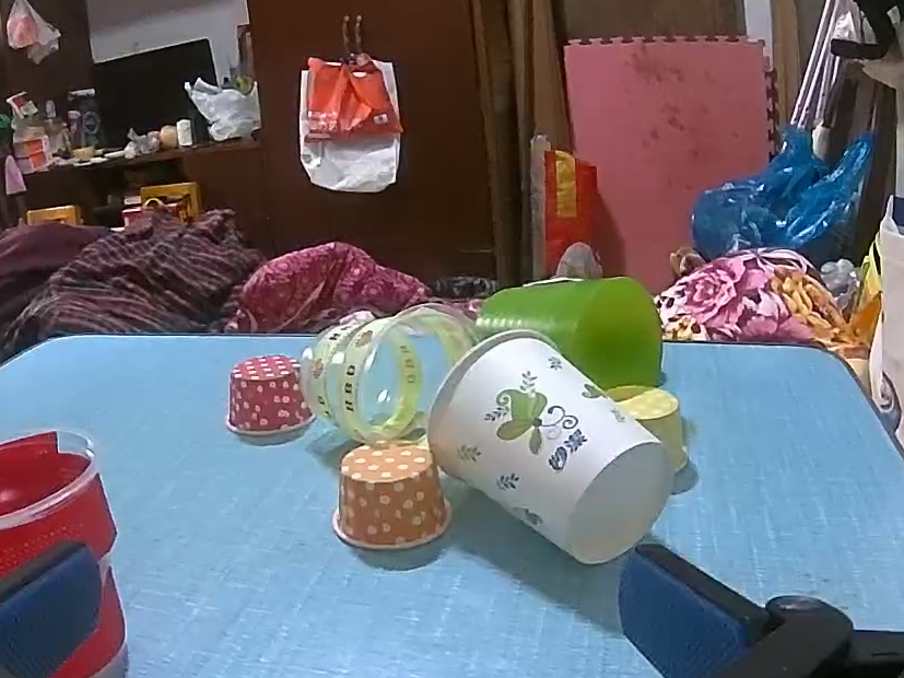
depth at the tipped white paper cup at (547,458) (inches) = 11.2
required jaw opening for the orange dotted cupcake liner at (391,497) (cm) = 4.3
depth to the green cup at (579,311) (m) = 0.382
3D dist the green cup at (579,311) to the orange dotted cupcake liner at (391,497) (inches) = 5.4
